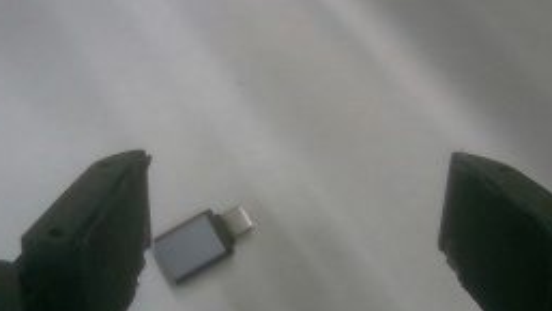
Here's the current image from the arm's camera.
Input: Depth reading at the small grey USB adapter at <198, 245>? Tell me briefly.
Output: The small grey USB adapter at <198, 245> sits about 12.9 centimeters away.
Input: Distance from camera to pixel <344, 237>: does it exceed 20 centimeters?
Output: No.
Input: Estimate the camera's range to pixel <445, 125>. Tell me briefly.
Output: The depth is 15.8 centimeters.
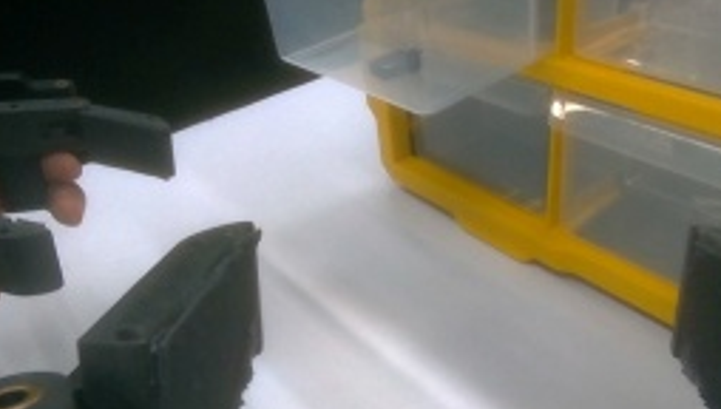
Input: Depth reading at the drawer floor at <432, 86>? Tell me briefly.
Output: The drawer floor at <432, 86> sits about 24.2 centimeters away.
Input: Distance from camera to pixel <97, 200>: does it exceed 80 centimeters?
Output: No.
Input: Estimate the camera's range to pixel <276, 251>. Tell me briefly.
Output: The depth is 38.8 centimeters.
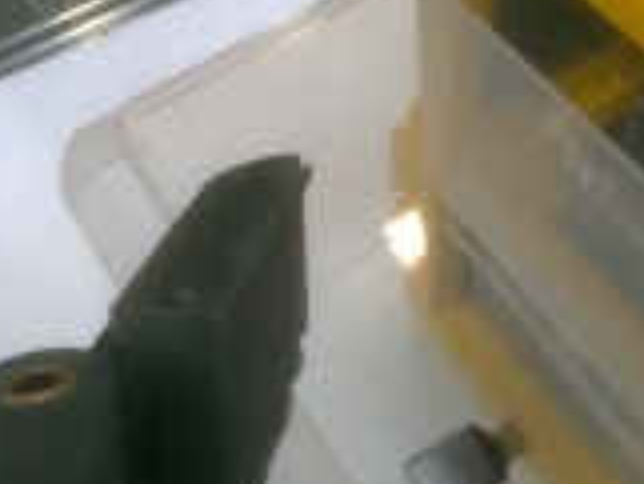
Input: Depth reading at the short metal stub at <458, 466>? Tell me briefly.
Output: The short metal stub at <458, 466> sits about 18.8 centimeters away.
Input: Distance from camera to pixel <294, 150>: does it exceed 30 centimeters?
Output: No.
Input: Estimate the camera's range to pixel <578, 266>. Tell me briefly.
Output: The depth is 16.9 centimeters.
